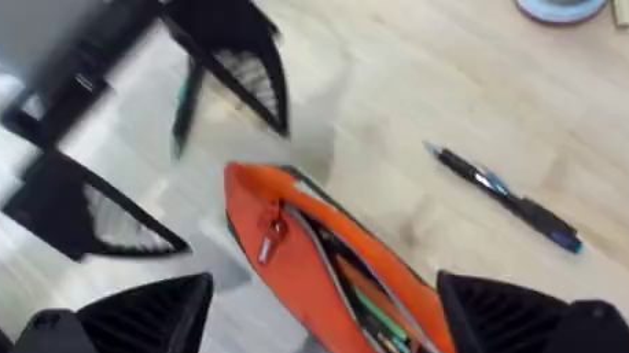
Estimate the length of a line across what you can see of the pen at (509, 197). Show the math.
True size ≈ 13.6 cm
Edge pixels: (434, 146), (582, 247)
Size in the image = √((582 - 434)² + (247 - 146)²) = 179 px
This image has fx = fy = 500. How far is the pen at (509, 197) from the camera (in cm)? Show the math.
Depth = focal length · true size / size in the image = 500 · 13.6 / 179 = 38.0 cm
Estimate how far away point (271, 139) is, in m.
0.44
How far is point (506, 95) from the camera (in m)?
0.42
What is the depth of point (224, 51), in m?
0.28
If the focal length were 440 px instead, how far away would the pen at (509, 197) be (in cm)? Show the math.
Depth = focal length · true size / size in the image = 440 · 13.6 / 179 = 33.4 cm
